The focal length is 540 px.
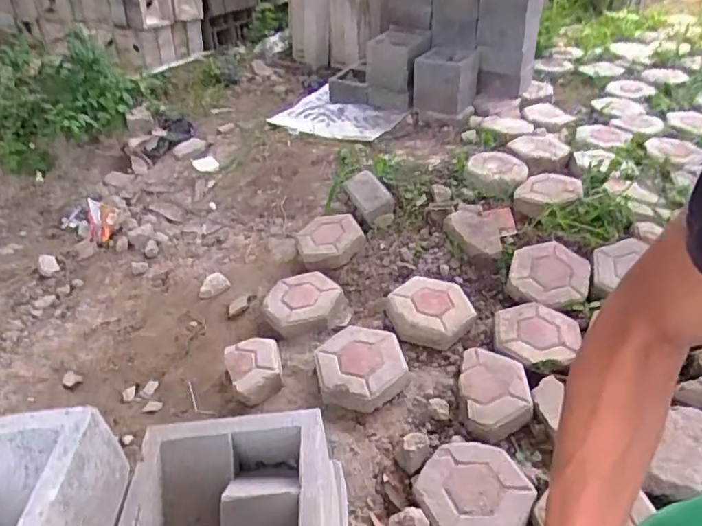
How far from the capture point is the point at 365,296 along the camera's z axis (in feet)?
4.74

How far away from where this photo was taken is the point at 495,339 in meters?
1.26

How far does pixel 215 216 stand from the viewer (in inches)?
69.54

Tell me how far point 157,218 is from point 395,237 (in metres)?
0.79

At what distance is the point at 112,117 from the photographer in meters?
1.90

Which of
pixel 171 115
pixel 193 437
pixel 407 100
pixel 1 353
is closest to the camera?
pixel 193 437

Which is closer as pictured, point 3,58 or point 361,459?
point 361,459

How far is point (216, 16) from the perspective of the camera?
2371 millimetres

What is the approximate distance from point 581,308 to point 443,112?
108.3 centimetres

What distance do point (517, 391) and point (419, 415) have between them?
21.1cm

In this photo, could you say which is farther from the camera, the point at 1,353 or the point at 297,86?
the point at 297,86

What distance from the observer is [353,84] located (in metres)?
2.27

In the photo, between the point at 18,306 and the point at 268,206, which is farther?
the point at 268,206

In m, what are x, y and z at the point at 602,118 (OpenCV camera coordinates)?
(0.969, -0.558, 2.079)

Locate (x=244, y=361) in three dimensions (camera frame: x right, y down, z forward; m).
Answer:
(-0.249, 0.230, 1.257)

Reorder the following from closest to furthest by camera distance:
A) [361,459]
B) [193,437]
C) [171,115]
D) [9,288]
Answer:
[193,437] < [361,459] < [9,288] < [171,115]

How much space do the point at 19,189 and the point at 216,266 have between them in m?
0.78

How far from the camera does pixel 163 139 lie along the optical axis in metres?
1.96

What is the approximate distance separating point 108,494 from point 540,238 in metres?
1.27

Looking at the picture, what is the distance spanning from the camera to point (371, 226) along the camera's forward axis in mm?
1611

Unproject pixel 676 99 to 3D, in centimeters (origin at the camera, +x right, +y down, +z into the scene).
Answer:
(134.3, -67.2, 222.1)

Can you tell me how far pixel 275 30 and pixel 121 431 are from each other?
7.050ft

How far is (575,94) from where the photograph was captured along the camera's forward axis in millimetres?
2353
